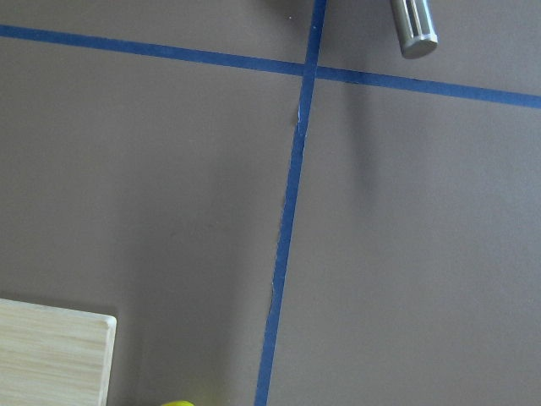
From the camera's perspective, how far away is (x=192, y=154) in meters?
0.329

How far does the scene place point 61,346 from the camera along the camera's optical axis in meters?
0.319

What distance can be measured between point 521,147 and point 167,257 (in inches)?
12.10

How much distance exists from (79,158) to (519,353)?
401mm

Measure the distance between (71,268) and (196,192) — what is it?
12.4cm

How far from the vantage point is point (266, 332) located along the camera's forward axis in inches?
12.79

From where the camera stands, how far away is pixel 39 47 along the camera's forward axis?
333 millimetres

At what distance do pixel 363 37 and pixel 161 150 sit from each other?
195 mm

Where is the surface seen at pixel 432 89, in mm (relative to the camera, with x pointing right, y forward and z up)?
(133, 324, 93)

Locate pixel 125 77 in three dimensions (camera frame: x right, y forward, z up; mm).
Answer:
(-124, 331, 105)

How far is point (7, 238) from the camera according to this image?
0.331 m

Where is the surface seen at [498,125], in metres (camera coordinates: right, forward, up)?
(0.188, 0.323, 0.063)

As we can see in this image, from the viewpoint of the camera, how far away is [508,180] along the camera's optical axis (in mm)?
322

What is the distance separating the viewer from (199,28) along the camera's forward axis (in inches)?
12.99

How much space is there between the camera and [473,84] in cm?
32.4

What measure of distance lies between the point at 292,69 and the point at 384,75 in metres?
0.077

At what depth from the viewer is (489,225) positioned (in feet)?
1.057

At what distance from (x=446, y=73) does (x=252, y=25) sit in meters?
0.167
